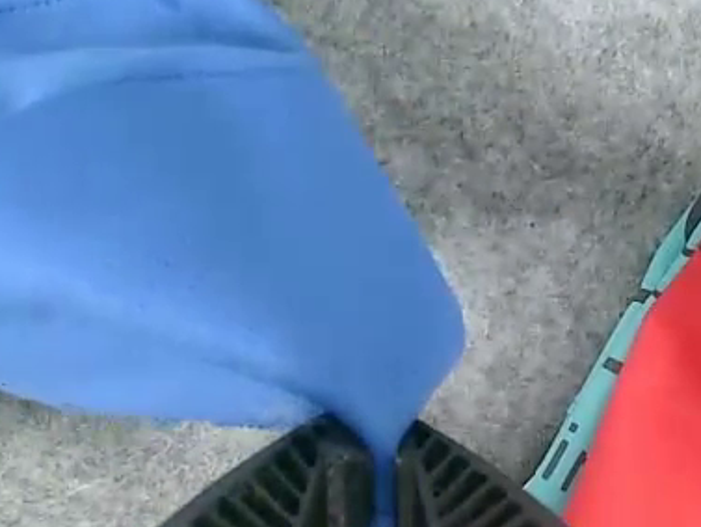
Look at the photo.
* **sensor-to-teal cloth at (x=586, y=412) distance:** 22.5 cm.
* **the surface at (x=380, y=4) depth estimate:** 24.3 cm.
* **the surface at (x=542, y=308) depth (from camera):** 25.8 cm.
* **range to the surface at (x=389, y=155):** 24.9 cm.
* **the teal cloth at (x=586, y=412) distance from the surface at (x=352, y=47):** 12.3 cm.
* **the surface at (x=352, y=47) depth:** 24.4 cm.
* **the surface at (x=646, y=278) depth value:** 24.0 cm.
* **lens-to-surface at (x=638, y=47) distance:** 24.6 cm.
